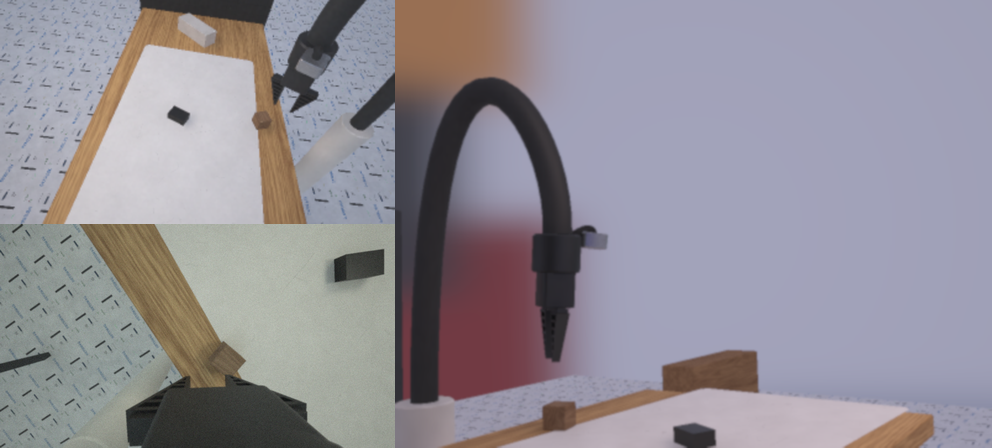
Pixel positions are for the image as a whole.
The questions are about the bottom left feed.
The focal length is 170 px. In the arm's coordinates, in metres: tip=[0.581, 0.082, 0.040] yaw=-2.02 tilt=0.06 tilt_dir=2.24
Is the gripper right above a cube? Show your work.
Cube: at (226, 360)
Spot straight below the gripper: (204, 357)
Offset right in the picture: about 0.028 m
Offset up in the picture: about 0.005 m
Picture right, in the arm's axes = (cos(yaw), sin(yaw)) = (cos(-2.02), sin(-2.02)) = (-0.434, -0.901)
Picture up, in the arm's axes = (-sin(yaw), cos(yaw)) = (0.901, -0.434)
Move = offset right * picture right + offset up * picture up = 0.028 * (-0.434, -0.901) + 0.005 * (0.901, -0.434) = (-0.008, -0.027) m
New position = tip + move = (0.581, 0.082) + (-0.008, -0.027) = (0.573, 0.055) m
Distance to move = sqrt((-0.008)^2 + (-0.027)^2) = 0.028 m
Lined up (within 0.02 m)? 0.028 >= 0.02, so no
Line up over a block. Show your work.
Block: at (359, 265)
Spot straight below the gripper: (204, 357)
Offset right in the picture: about 0.205 m
Offset up in the picture: about 0.120 m
Picture right, in the arm's axes = (cos(yaw), sin(yaw)) = (cos(-2.02), sin(-2.02)) = (-0.434, -0.901)
Picture up, in the arm's axes = (-sin(yaw), cos(yaw)) = (0.901, -0.434)
Move = offset right * picture right + offset up * picture up = 0.205 * (-0.434, -0.901) + 0.120 * (0.901, -0.434) = (0.019, -0.237) m
New position = tip + move = (0.581, 0.082) + (0.019, -0.237) = (0.600, -0.155) m
Distance to move = sqrt(0.019^2 + (-0.237)^2) = 0.238 m
Already lined up (within 0.02 m)? 0.238 >= 0.02, so no
